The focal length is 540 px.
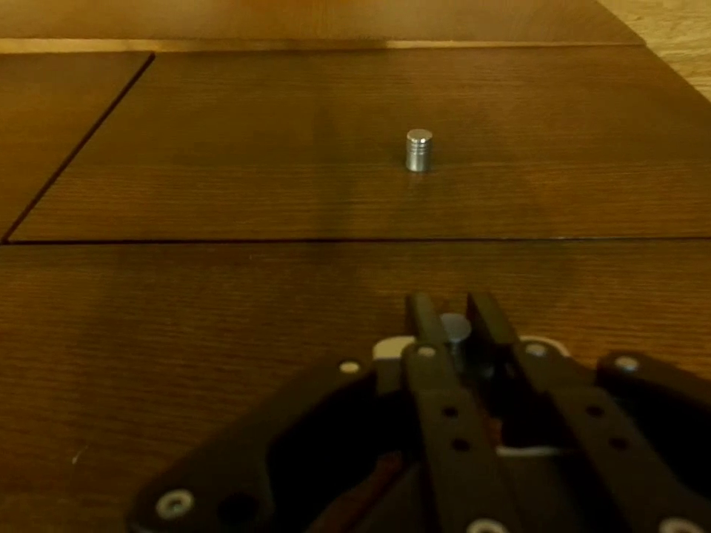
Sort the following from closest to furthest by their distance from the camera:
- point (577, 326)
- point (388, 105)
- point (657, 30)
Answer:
point (577, 326) → point (388, 105) → point (657, 30)

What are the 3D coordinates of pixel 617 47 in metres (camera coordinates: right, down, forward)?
(0.179, -0.151, 0.375)

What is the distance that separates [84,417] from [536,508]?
0.13m

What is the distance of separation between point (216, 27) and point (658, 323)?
14.66 inches

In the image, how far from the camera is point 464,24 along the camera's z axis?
411 mm

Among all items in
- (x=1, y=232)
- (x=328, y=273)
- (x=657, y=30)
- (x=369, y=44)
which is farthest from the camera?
(x=657, y=30)

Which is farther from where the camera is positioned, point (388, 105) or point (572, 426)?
point (388, 105)

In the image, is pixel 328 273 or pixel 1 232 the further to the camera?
pixel 1 232

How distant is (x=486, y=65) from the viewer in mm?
355

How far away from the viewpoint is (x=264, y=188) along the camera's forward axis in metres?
0.25

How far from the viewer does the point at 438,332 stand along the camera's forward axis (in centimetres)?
14.0

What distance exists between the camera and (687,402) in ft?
0.35

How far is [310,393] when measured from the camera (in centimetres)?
11.1

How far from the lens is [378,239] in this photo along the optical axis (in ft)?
0.71

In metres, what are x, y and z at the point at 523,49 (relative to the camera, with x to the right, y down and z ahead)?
(0.116, -0.150, 0.377)

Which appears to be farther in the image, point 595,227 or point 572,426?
point 595,227

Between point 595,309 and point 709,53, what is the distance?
48.56 inches

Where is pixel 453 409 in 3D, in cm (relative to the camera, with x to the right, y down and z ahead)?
(1.8, 2.6, 9.9)

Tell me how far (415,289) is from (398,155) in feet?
0.32

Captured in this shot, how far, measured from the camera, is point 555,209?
230 millimetres

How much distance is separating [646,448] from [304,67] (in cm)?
32.6

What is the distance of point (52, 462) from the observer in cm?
14.3

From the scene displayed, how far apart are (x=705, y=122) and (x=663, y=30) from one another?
1001 millimetres
